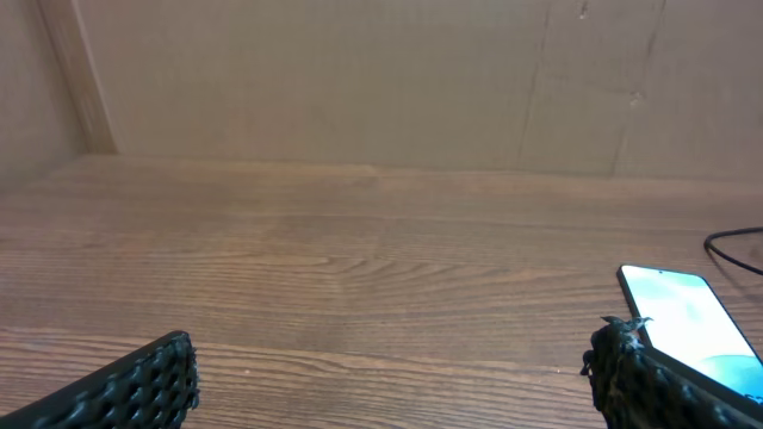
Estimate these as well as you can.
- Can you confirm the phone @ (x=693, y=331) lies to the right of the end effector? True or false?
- True
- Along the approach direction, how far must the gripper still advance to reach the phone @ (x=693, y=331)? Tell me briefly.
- About 0.169 m along the axis.
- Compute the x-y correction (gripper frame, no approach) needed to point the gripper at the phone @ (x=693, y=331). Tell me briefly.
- You'd move 0.254 m to the right and 0.150 m down.
